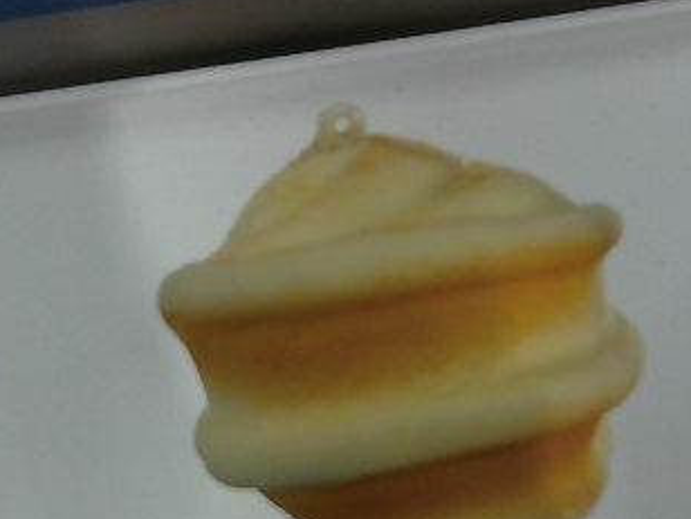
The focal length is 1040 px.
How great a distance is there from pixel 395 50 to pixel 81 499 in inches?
5.79

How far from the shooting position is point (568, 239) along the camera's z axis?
0.448 feet

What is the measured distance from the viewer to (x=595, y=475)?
0.469 ft

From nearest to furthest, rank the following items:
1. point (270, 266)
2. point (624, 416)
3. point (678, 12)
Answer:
1. point (270, 266)
2. point (678, 12)
3. point (624, 416)

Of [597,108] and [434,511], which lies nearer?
[434,511]

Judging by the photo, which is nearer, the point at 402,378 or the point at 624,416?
the point at 402,378

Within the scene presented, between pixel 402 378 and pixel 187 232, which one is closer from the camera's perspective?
pixel 402 378

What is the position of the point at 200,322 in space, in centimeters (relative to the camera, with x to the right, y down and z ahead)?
(-1.9, 0.8, 13.5)

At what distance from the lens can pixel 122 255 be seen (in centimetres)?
25.9

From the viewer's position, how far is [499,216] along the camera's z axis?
138 mm

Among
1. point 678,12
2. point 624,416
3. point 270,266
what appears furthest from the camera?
point 624,416

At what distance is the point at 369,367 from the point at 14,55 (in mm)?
149

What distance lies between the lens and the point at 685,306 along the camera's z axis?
275 millimetres

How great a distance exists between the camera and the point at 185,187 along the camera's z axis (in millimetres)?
254

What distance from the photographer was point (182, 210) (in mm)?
256

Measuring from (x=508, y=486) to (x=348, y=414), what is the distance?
0.023 meters

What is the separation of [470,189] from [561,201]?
0.044 ft

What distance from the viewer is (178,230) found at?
0.846 feet

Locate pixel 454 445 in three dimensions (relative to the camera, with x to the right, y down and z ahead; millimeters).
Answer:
(14, 23, 132)

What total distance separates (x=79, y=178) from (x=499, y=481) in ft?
0.495

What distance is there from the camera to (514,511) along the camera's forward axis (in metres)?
0.136

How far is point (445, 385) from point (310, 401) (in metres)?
0.017

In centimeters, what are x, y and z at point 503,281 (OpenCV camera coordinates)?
(2.0, 0.3, 13.3)
